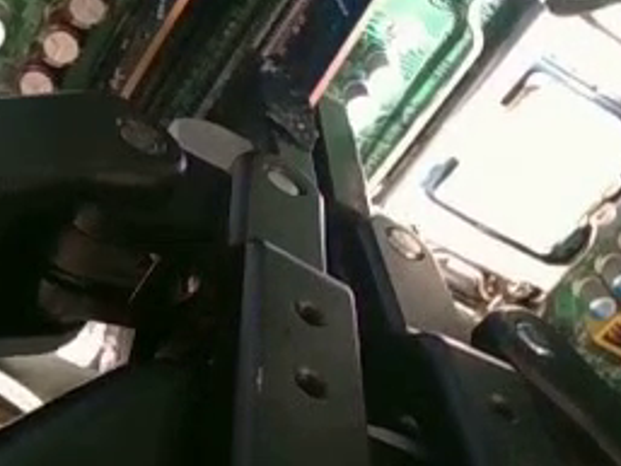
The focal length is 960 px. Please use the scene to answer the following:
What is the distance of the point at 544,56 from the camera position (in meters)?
0.182

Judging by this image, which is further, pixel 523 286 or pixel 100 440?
pixel 523 286

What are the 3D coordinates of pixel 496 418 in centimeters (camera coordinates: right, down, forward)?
(1.8, 1.8, 9.4)

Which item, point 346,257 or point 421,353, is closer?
point 421,353

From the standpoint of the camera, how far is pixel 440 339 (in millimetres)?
104

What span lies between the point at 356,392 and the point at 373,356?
2.1cm

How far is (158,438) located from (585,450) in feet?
0.166

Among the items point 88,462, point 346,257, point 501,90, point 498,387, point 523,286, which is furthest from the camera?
point 523,286

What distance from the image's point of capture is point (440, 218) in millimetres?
200

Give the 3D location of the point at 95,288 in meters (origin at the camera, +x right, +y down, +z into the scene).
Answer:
(-0.025, 0.006, 0.108)

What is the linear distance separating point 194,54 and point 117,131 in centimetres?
6.2

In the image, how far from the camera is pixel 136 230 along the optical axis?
10.8cm

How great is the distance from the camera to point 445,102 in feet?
0.612

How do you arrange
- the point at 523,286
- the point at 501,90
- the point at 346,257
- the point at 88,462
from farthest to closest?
the point at 523,286
the point at 501,90
the point at 346,257
the point at 88,462

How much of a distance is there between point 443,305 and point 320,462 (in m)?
0.047

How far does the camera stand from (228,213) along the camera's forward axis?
0.114 meters

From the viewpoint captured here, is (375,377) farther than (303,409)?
Yes

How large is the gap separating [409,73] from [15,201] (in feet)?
0.346

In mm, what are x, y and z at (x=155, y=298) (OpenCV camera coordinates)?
(-18, 8, 112)

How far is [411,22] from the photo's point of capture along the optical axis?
0.178m

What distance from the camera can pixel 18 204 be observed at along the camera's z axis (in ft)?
0.313

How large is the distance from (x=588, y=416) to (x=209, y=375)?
46mm

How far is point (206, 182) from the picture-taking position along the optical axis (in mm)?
120
